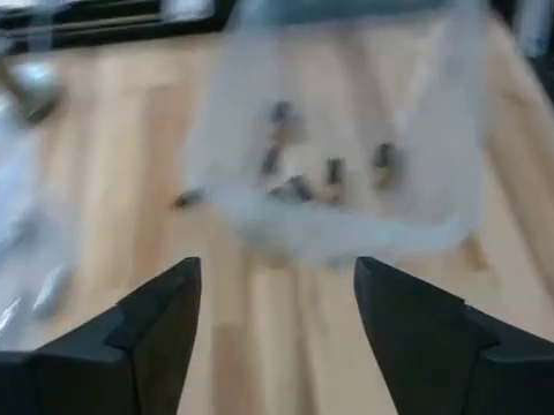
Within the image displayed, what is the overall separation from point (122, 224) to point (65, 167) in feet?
0.37

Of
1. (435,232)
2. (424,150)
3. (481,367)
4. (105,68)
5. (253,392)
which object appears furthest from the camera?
(105,68)

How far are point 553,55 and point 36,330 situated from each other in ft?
2.24

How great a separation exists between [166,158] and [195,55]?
0.575 feet

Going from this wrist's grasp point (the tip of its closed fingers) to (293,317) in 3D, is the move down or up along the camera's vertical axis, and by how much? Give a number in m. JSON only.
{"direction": "down", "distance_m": 0.084}

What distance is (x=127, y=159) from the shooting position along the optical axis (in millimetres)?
435

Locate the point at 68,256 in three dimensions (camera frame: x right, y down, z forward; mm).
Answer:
(-220, 52, 378)

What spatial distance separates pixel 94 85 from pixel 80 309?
0.31 m

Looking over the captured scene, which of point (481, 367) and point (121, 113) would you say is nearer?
point (481, 367)

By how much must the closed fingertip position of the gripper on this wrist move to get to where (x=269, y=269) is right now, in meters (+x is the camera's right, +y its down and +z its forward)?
(-0.010, 0.042, 0.265)

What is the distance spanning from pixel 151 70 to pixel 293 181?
0.26 meters

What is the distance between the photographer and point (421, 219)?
15.78 inches

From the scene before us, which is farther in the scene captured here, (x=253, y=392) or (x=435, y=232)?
(x=435, y=232)

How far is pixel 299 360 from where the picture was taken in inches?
13.22

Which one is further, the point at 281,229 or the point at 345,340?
the point at 281,229

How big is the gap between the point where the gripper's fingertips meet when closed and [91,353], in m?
0.07

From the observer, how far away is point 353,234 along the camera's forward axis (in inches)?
15.49

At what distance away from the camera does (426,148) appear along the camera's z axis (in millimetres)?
442

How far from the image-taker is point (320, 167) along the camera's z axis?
16.96 inches

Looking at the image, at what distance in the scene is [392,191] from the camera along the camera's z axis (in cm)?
41.6

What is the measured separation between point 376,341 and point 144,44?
556 millimetres

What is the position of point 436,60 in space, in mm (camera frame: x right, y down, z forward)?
(210, -194, 508)

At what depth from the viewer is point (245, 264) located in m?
0.38

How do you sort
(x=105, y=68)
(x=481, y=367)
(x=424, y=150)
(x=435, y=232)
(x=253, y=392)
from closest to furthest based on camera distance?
(x=481, y=367), (x=253, y=392), (x=435, y=232), (x=424, y=150), (x=105, y=68)

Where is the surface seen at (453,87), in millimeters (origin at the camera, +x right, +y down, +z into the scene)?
(220, -152, 486)

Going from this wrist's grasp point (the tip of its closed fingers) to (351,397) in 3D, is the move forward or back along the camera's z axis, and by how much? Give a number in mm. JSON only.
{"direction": "forward", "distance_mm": 213}

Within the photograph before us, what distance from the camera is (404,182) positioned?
16.58 inches
